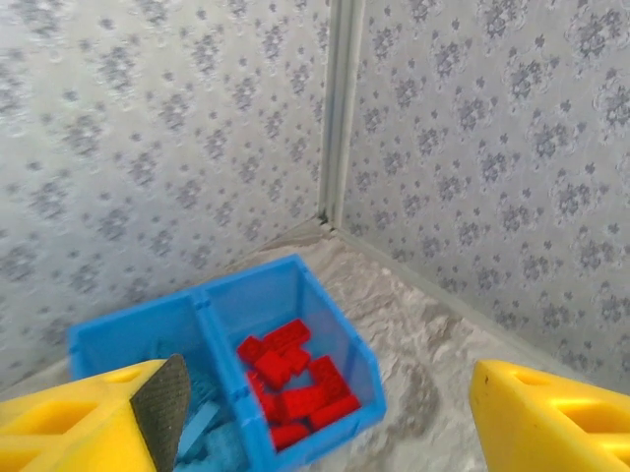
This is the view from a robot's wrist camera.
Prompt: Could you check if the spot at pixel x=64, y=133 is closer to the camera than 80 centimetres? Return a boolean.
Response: true

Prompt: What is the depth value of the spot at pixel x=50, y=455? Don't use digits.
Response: five centimetres

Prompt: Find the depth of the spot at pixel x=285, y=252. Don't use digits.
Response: seventy-five centimetres

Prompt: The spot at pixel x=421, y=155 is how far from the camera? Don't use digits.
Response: sixty-six centimetres

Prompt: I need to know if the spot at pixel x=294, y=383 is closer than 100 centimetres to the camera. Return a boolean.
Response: true

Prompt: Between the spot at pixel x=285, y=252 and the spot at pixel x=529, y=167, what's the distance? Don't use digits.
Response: forty-four centimetres

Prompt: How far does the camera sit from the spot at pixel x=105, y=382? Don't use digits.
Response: eight centimetres

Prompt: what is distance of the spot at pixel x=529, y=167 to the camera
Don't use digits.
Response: fifty-five centimetres

